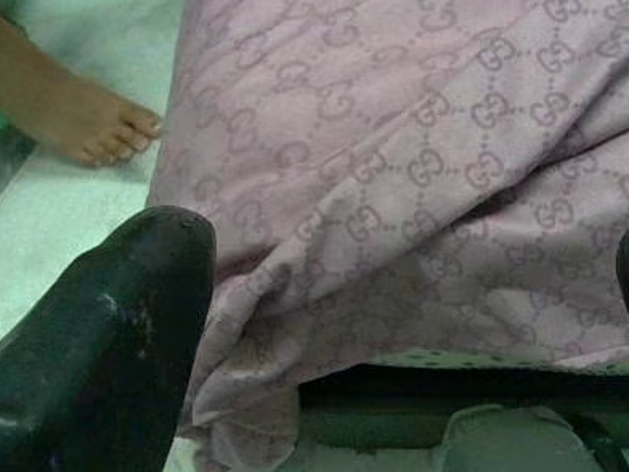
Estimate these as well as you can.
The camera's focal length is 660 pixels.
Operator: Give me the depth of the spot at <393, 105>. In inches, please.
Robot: About 7.1 inches
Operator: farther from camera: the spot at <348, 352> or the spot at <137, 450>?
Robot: The spot at <348, 352>
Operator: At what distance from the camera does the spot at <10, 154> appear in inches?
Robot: About 31.9 inches
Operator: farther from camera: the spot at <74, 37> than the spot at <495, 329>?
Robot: Yes
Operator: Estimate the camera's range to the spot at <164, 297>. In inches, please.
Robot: About 3.2 inches
